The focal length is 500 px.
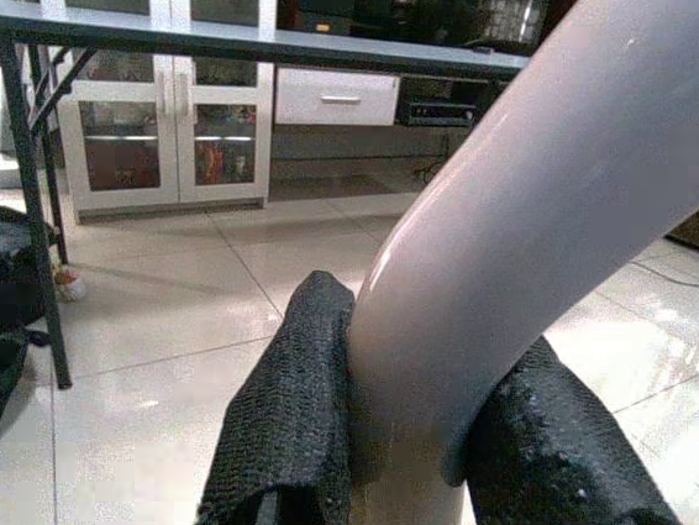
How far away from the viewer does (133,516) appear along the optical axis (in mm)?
736

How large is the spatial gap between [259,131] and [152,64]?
0.379 metres

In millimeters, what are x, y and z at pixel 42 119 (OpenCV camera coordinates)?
(-514, -240, 834)

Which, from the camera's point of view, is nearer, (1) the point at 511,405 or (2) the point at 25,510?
(1) the point at 511,405

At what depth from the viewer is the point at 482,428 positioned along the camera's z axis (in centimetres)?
6.7

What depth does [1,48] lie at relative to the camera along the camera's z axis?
0.725 m

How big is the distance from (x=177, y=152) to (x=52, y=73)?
19.99 inches

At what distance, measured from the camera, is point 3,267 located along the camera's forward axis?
97.4 centimetres

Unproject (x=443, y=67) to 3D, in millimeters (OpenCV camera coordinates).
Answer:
(195, -404, 1026)

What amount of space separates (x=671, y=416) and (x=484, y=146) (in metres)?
1.261

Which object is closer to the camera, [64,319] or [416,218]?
[416,218]

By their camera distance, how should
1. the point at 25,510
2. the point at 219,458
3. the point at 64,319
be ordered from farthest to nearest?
the point at 64,319 → the point at 25,510 → the point at 219,458

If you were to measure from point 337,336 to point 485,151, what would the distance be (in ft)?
0.105

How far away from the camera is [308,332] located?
70 mm

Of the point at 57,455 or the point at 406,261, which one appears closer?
the point at 406,261

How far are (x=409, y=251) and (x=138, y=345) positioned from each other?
1.109m

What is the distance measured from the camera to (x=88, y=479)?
2.565 ft

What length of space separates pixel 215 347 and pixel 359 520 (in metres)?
1.049

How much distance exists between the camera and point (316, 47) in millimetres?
893

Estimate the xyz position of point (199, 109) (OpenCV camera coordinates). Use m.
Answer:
(-0.464, -0.474, 1.542)

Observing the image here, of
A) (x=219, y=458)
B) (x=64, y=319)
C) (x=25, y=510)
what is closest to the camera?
(x=219, y=458)

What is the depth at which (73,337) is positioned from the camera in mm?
1061

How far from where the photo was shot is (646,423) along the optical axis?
1.033 metres
